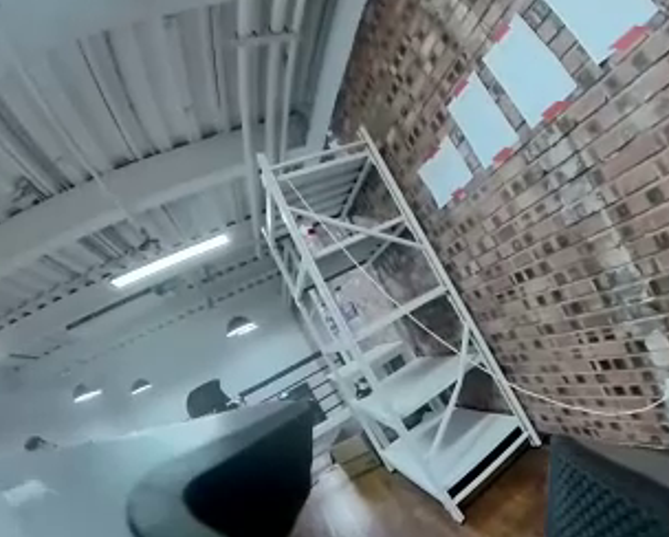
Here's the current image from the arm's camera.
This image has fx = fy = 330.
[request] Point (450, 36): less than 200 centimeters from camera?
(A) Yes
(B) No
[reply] A
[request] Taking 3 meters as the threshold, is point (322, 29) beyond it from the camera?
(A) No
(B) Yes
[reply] A
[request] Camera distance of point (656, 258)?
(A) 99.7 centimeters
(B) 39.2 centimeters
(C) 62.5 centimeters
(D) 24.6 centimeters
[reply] C
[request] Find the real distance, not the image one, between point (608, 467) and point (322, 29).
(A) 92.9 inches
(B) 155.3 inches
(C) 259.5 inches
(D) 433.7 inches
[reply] A
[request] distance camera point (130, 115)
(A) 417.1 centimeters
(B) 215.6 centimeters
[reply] B
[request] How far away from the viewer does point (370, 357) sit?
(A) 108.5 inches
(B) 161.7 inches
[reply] A
